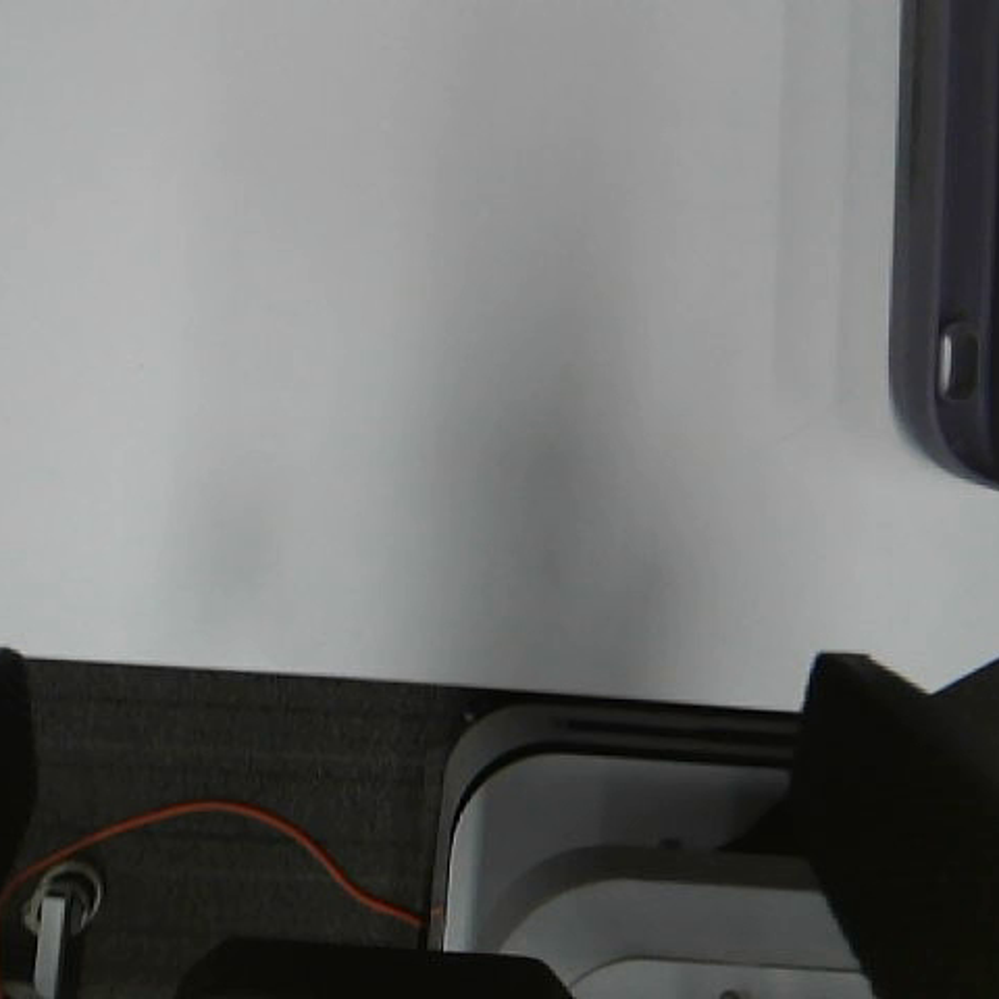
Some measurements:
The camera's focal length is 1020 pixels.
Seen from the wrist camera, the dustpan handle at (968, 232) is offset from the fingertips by 5.3 inches to the right.
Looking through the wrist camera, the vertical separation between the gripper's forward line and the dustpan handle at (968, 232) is 1.3 inches up.
